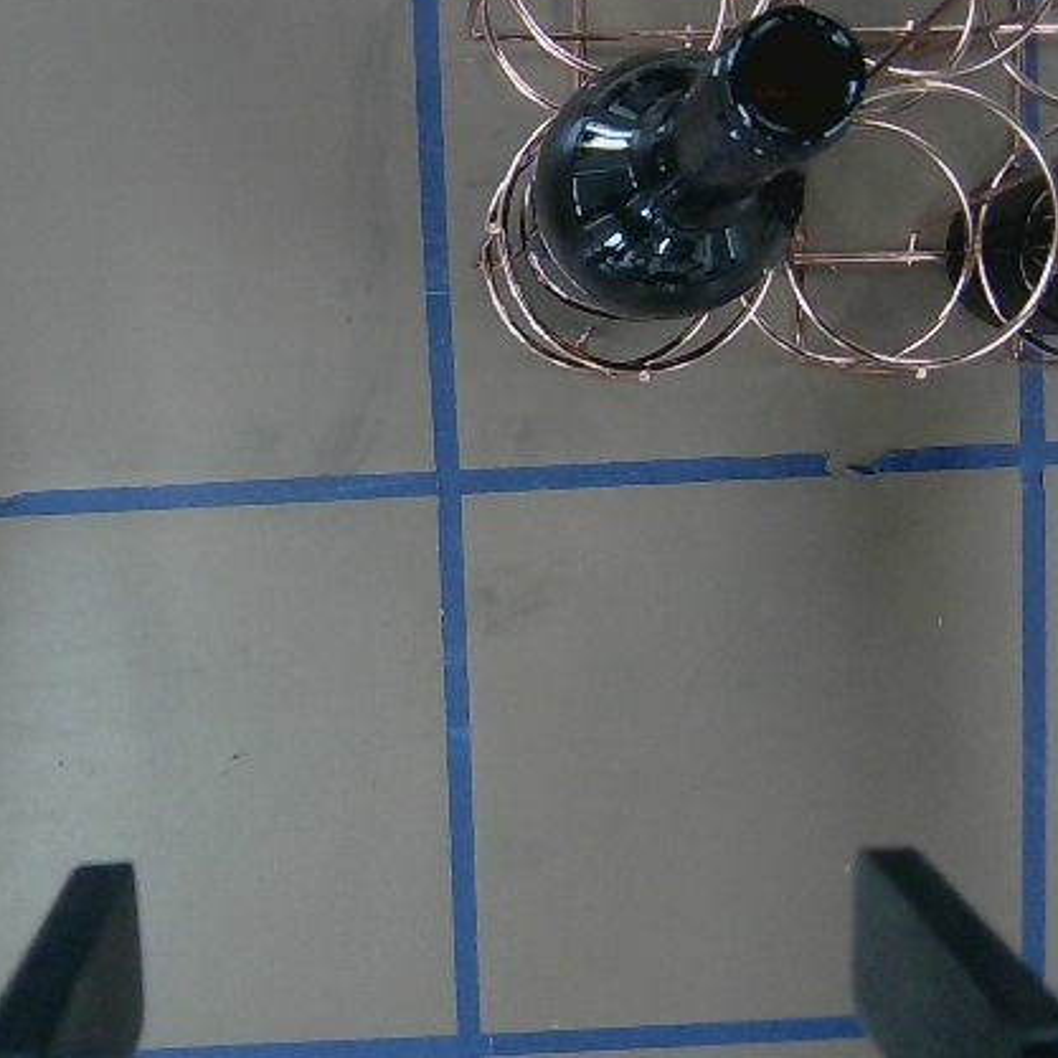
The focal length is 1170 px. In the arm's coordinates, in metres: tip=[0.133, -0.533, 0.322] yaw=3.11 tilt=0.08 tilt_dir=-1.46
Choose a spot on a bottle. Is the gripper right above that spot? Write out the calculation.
Bottle: at (668, 181)
Spot straight below the gripper: (444, 582)
Gap right in the image ≈ 0.050 m
Gap up in the image ≈ 0.120 m
Image right, in the arm's axes = (cos(yaw), sin(yaw)) = (cos(3.11), sin(3.11)) = (-1.000, 0.032)
Image up, in the arm's axes = (-sin(yaw), cos(yaw)) = (-0.032, -1.000)
Move = gap right × image right + gap up × image up = 0.050 × (-1.000, 0.032) + 0.120 × (-0.032, -1.000) = (-0.054, -0.118) m
New position = tip + move = (0.133, -0.533) + (-0.054, -0.118) = (0.079, -0.651) m
Distance to move = √((-0.054)² + (-0.118)²) = 0.130 m
Lined up (within 0.02 m)? 0.130 ≥ 0.02, so no
